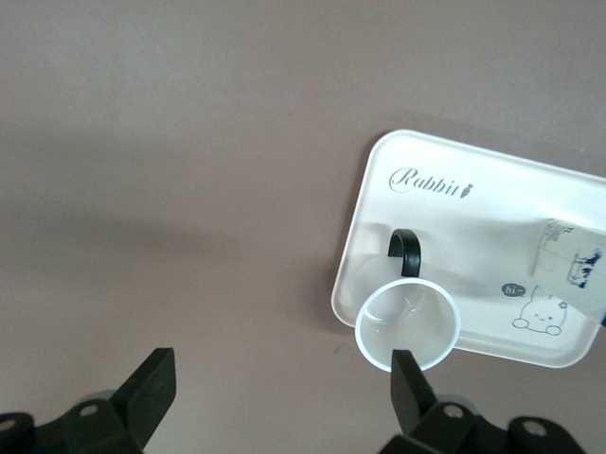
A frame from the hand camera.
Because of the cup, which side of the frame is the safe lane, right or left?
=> Left.
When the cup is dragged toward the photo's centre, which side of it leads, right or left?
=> Left.
